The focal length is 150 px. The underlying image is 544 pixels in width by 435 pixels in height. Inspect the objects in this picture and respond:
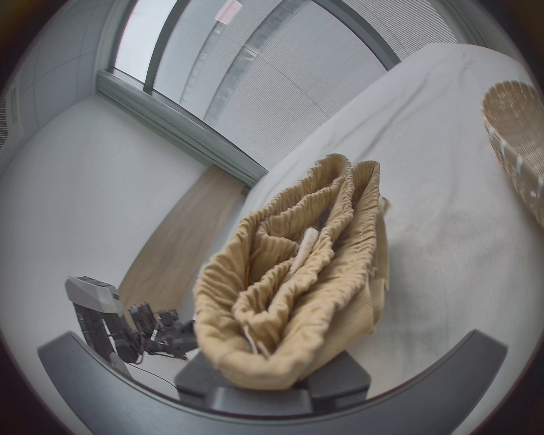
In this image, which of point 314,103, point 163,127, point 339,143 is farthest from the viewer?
point 163,127

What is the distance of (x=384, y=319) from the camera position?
13.7cm

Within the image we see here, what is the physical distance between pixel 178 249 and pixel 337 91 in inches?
61.04

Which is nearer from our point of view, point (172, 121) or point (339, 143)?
point (339, 143)

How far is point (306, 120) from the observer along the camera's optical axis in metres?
0.988

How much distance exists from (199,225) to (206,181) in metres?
0.439

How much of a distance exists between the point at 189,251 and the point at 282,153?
108.4 centimetres

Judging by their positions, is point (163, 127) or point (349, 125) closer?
point (349, 125)

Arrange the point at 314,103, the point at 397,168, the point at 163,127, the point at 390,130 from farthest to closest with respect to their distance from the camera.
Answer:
1. the point at 163,127
2. the point at 314,103
3. the point at 390,130
4. the point at 397,168

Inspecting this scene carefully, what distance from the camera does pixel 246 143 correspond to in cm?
125.8

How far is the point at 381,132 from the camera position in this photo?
32.2 centimetres

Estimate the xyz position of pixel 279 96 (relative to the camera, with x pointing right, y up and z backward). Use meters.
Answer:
(0.061, 0.916, -0.907)

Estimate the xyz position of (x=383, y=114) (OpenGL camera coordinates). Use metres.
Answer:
(0.371, 0.342, -0.347)

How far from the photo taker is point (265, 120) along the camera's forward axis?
42.14 inches

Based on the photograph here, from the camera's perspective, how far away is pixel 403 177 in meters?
0.216

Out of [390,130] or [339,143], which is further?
[339,143]

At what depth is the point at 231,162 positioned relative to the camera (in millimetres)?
1277

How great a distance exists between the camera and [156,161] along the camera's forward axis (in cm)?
106.9

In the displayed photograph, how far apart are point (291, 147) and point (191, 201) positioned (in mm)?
941

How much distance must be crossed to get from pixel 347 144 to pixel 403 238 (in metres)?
0.396

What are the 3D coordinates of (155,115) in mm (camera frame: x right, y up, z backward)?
(-1073, 953, -954)

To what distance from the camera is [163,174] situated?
1.076 metres

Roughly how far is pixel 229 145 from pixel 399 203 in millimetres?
1331
